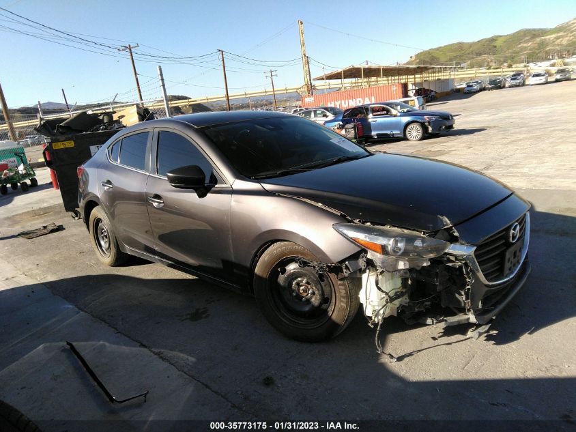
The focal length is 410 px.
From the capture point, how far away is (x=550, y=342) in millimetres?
2722

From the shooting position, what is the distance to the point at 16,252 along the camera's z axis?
6.39m

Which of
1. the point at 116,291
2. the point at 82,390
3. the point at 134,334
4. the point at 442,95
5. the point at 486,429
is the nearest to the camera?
the point at 486,429

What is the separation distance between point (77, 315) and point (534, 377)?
375 cm

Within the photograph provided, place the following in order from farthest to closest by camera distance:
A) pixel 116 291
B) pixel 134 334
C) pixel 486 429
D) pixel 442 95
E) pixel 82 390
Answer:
pixel 442 95 → pixel 116 291 → pixel 134 334 → pixel 82 390 → pixel 486 429

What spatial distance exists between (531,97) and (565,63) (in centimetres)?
6472

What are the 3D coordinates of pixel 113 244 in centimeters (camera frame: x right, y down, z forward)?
(-206, 34, 483)

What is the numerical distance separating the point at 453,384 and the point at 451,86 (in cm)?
6623

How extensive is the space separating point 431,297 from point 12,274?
5.36 meters

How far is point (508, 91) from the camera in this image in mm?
43144

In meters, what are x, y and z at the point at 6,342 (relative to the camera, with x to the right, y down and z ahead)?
(-2.42, 1.09, 3.51)

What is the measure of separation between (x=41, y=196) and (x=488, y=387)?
12.8 meters

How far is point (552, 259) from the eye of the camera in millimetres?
3963

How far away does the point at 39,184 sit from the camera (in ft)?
48.4

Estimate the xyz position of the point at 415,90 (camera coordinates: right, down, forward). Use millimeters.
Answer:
(13659, -13475, 43855)

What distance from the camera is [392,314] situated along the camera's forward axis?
2614 mm

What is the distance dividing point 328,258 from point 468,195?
1100mm

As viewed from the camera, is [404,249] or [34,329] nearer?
[404,249]

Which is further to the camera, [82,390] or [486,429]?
[82,390]

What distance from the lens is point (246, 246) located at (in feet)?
10.1

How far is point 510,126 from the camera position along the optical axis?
14.5 metres

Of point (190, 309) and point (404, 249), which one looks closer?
point (404, 249)

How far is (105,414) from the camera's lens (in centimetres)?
249
